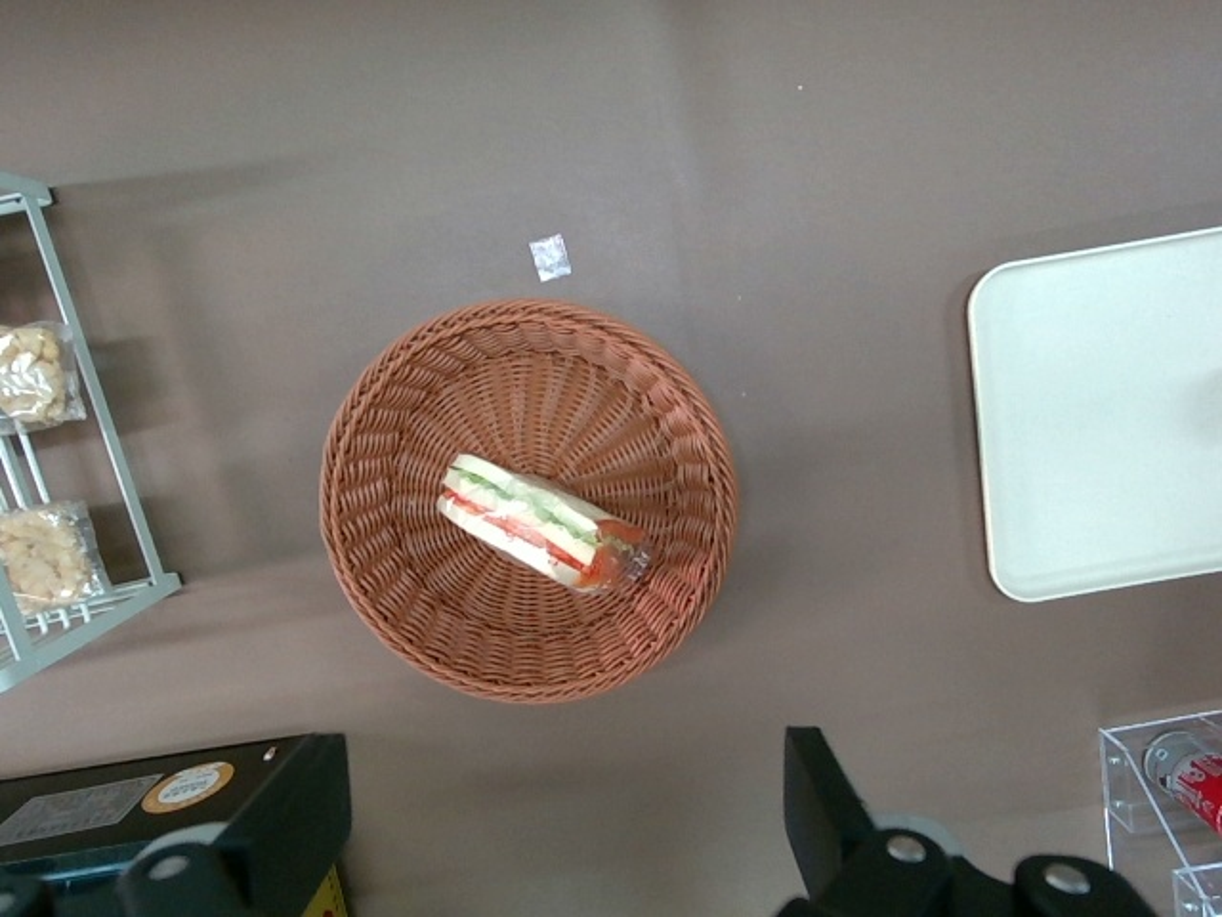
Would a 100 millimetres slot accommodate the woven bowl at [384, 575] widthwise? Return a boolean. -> false
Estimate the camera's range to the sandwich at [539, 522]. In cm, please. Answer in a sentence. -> Seen from the camera, the sandwich at [539, 522] lies at a depth of 48.3 centimetres.
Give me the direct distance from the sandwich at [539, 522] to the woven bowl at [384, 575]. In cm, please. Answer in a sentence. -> The estimated distance from the woven bowl at [384, 575] to the sandwich at [539, 522] is 15.3 centimetres.
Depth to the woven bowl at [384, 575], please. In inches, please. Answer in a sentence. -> The distance between the lens and the woven bowl at [384, 575] is 22.0 inches.
